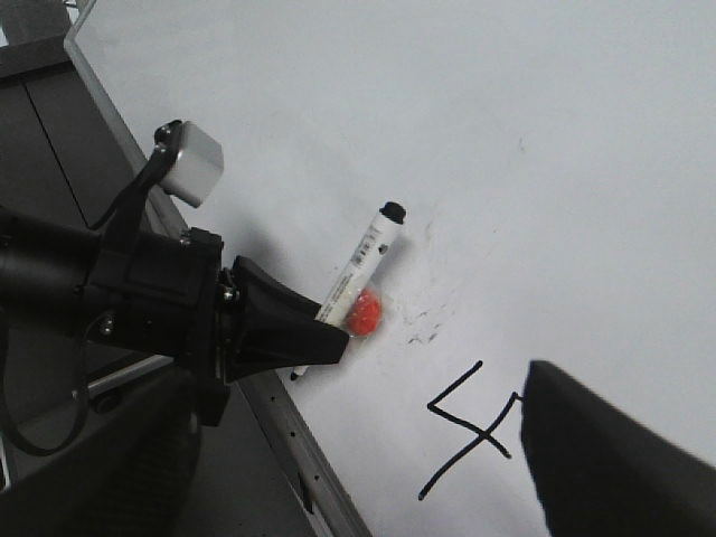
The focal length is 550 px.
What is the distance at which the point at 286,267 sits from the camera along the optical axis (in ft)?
1.31

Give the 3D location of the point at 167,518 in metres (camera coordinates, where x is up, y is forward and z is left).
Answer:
(-0.045, 0.094, 0.033)

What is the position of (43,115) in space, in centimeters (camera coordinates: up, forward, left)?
(22.1, 86.5, 49.9)

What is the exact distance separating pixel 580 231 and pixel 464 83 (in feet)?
0.41

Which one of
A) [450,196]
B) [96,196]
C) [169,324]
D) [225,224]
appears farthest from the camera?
[96,196]

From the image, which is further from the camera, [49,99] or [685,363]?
[49,99]

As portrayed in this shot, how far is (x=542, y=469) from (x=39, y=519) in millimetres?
82

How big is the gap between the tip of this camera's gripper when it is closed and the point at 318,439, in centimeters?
24.3

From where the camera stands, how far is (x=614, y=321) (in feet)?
0.85

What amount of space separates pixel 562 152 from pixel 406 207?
0.10 m

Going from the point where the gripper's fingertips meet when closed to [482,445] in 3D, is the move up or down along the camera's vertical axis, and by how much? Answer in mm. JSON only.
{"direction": "down", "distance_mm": 65}

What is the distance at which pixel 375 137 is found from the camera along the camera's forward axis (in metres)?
0.38

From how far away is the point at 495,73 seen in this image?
333 mm

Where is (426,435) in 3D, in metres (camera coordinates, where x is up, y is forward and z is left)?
(-0.098, 0.301, -0.035)

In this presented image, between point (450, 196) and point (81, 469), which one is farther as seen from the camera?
point (450, 196)

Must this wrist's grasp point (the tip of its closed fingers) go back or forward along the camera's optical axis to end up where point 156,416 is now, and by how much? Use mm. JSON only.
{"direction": "back", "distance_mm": 27}

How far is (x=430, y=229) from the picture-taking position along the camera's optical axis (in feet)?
1.09

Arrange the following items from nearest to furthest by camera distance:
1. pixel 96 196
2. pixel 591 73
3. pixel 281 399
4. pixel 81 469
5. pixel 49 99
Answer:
1. pixel 81 469
2. pixel 591 73
3. pixel 281 399
4. pixel 49 99
5. pixel 96 196

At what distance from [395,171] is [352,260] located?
2.79 inches

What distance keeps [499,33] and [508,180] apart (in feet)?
0.32

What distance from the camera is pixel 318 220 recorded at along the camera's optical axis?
39.3 cm

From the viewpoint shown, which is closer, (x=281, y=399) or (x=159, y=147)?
(x=159, y=147)

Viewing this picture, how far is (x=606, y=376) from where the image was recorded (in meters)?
0.26

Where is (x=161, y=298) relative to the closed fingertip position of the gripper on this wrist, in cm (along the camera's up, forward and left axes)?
(1.2, 15.0, 9.8)

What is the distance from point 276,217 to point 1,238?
7.85 inches

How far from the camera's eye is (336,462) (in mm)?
331

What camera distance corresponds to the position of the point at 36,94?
2.747 feet
